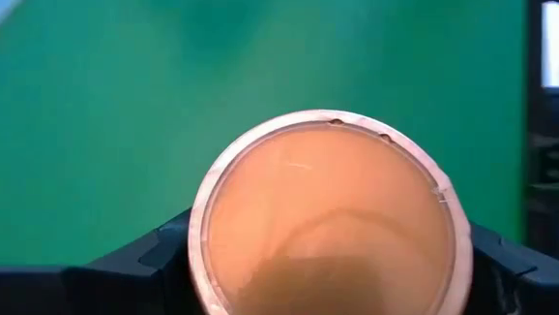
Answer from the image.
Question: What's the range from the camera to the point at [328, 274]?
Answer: I'd say 79 mm.

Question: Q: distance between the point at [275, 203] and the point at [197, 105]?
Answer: I'd say 251 mm.

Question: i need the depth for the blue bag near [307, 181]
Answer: I can't find the blue bag in this picture.

